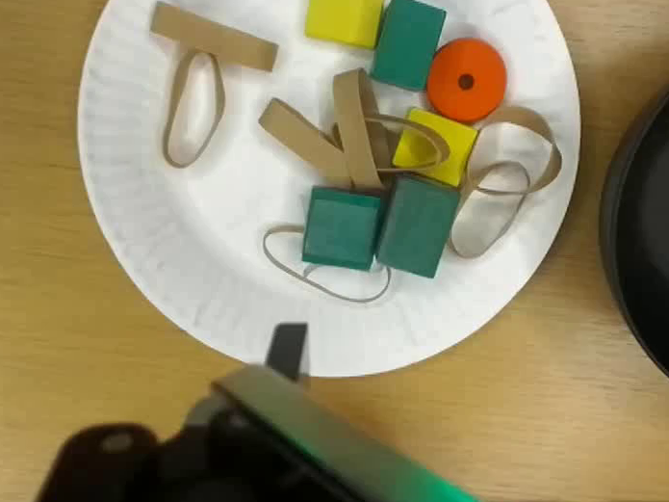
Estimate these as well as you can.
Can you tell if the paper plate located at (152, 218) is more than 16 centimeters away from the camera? yes
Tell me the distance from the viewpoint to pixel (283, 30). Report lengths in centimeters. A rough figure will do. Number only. 33
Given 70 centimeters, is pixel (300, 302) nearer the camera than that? yes
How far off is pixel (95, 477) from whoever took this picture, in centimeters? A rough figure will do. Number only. 10
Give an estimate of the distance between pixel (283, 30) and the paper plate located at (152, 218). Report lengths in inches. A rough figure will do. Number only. 4
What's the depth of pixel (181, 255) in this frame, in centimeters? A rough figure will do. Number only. 34
